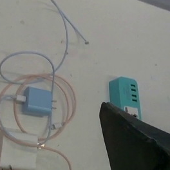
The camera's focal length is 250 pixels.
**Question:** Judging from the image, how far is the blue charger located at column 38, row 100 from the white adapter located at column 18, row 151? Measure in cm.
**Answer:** 8.7

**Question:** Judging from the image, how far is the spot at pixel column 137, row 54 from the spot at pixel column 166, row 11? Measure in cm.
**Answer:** 21.2

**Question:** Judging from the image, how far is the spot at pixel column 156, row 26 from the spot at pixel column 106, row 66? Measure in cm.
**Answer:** 23.1

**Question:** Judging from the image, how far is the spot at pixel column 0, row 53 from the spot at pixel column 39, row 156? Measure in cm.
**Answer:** 18.9

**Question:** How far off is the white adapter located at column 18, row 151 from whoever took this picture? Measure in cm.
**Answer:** 36.3

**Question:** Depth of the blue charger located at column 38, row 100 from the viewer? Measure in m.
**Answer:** 0.408

